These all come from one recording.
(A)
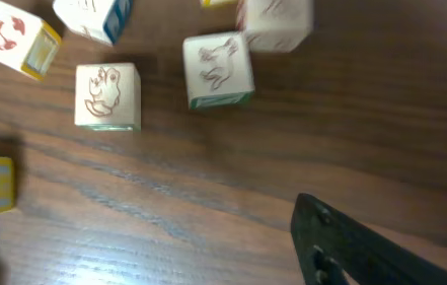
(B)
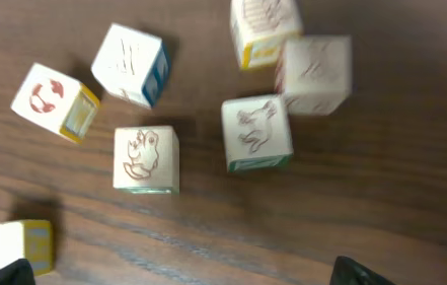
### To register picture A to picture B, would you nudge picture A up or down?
down

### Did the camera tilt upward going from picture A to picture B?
yes

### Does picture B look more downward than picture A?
no

